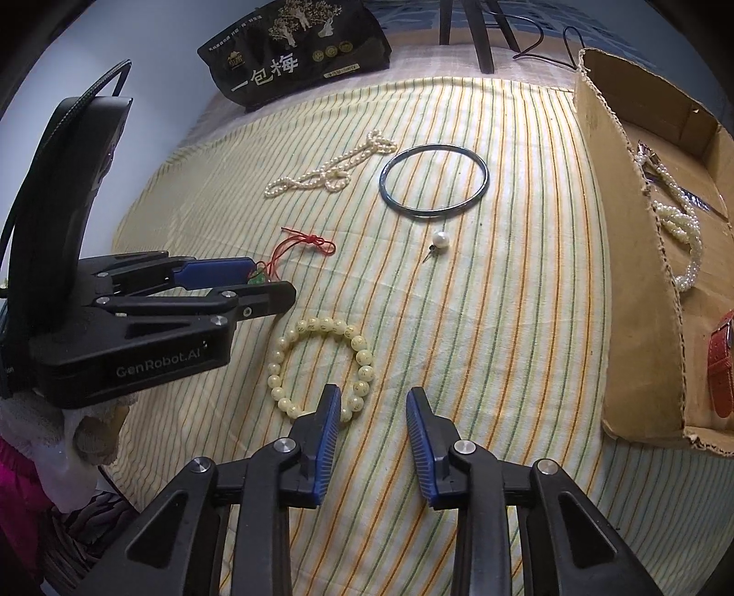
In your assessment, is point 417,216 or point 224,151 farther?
point 224,151

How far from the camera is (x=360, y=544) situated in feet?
0.354

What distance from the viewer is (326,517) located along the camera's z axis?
11.8cm

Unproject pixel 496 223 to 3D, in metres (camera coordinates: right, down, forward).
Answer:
(0.069, -0.052, 0.137)

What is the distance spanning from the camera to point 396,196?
16.3 cm

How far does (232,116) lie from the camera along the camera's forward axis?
334 mm

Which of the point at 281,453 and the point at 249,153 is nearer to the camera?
the point at 281,453

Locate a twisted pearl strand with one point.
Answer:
(679,229)

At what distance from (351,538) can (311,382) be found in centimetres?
8.7

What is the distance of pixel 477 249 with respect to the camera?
0.446 feet

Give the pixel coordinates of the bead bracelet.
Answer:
(321,366)

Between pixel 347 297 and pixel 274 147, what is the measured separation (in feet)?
0.652

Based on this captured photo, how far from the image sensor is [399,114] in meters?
0.193

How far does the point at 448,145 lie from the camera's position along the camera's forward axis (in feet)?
0.543

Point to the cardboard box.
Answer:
(633, 298)

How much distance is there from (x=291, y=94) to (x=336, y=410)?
0.402 meters

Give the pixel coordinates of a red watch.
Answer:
[720,362]

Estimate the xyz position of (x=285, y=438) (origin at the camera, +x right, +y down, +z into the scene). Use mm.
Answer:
(-26, 37, 80)

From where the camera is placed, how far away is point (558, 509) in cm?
4.7

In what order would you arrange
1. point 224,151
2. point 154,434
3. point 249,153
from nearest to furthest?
point 154,434, point 249,153, point 224,151

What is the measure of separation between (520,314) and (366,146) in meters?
0.166
